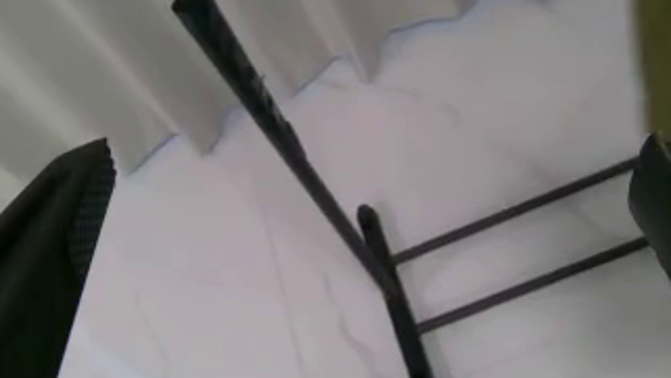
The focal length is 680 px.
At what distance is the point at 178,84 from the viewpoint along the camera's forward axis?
4.736 ft

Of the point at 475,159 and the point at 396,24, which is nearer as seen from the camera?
the point at 475,159

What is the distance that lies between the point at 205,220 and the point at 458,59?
0.637m

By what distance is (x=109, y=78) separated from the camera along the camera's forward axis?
141.8cm

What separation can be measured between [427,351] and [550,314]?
0.687 feet

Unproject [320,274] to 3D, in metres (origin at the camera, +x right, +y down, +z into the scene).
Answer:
(-0.029, 0.162, 1.288)

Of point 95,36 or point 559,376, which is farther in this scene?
point 95,36

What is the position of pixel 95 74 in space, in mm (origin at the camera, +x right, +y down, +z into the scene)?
(-501, -239, 1396)

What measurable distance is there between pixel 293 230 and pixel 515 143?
0.461 meters

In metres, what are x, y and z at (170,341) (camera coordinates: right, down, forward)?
(-0.321, 0.297, 1.315)

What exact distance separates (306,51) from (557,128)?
1.831 feet

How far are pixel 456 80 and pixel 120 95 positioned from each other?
0.719 metres

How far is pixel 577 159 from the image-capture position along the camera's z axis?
4.072ft

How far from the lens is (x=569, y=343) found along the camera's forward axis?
42.44 inches

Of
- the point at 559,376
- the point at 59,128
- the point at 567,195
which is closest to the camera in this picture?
the point at 559,376

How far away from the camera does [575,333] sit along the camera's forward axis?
42.72 inches

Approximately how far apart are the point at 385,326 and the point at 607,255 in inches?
15.23

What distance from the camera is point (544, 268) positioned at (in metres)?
1.153

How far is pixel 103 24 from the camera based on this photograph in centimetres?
127.9

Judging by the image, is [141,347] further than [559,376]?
Yes

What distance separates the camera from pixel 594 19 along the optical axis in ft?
4.558

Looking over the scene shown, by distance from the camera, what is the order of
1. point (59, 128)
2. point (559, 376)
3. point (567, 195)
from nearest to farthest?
point (559, 376) → point (567, 195) → point (59, 128)

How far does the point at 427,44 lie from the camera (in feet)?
4.915
